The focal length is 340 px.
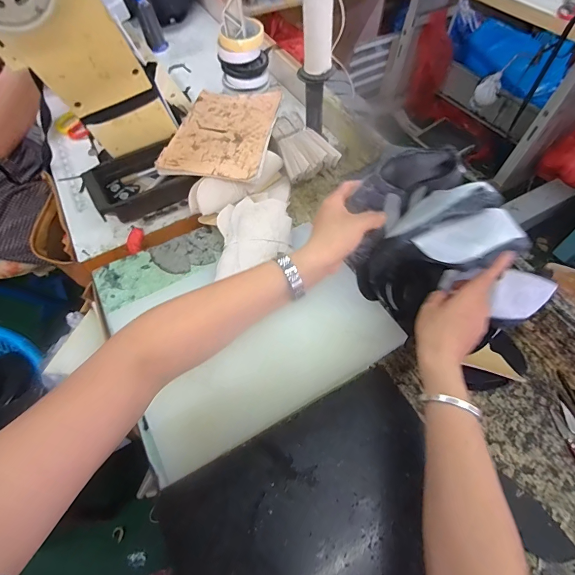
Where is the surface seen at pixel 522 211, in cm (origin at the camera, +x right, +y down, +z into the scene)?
(95.0, -30.7, 138.1)

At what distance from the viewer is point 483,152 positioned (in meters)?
1.971

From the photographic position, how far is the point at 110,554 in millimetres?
1001

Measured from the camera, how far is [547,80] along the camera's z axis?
149.3 cm

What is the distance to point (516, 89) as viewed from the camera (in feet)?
5.417

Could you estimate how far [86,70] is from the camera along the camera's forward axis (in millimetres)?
514

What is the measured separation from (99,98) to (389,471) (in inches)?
27.09

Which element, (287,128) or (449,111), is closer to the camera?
(287,128)

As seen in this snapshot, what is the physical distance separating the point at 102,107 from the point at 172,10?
0.715m

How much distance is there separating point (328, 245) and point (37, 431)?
11.37 inches

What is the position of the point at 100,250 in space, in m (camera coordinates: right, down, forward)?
(-0.332, -0.066, 0.610)

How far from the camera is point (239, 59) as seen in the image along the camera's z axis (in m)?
0.732

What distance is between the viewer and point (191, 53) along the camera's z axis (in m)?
0.999

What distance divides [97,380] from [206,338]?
0.101 metres

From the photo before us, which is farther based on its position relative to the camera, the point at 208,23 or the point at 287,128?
the point at 208,23

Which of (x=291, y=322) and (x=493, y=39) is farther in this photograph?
(x=493, y=39)

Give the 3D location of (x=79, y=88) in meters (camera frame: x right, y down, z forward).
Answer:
(-0.325, -0.311, 0.533)

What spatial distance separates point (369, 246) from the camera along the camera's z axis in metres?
0.397

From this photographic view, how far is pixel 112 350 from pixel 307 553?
10.89 inches

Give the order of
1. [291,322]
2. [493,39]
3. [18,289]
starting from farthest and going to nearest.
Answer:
[493,39] → [18,289] → [291,322]

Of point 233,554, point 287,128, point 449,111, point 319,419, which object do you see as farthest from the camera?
point 449,111

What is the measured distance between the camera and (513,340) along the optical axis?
495 millimetres

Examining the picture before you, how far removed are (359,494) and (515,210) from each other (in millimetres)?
1432
